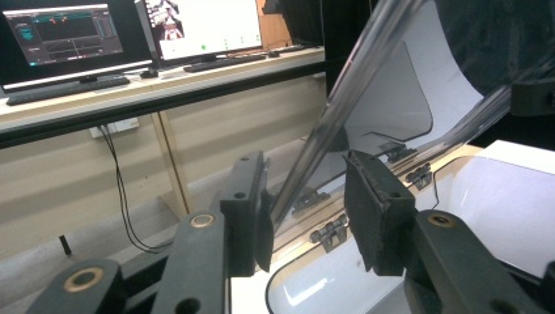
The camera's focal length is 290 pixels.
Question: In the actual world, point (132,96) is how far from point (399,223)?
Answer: 99.3 cm

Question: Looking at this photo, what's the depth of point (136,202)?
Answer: 125.0 cm

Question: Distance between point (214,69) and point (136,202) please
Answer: 69.6 cm

